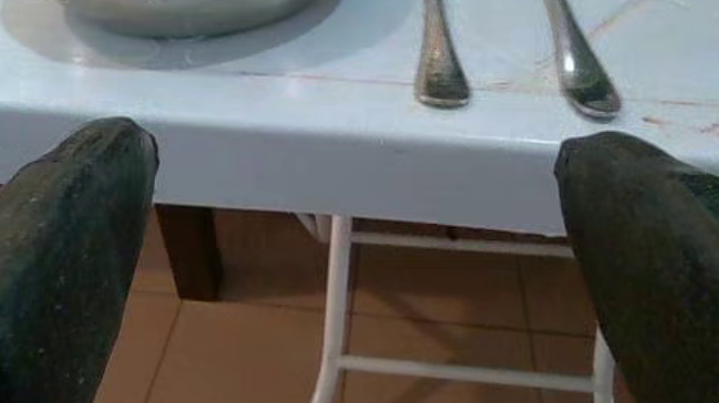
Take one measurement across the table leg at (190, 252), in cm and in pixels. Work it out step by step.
Real size ≈ 7.3 cm
Edges: (170, 256), (217, 248)
Size in the image = √((217 - 170)² + (256 - 248)²) = 48 px
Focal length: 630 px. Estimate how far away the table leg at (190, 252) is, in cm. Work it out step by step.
Distance = focal length · real size / size in the image = 630 · 7.3 / 48 = 95.8 cm
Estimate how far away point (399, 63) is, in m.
0.24
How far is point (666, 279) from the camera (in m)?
0.07
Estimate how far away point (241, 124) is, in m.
0.21
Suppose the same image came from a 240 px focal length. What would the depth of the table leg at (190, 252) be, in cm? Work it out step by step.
Distance = focal length · real size / size in the image = 240 · 7.3 / 48 = 36.5 cm
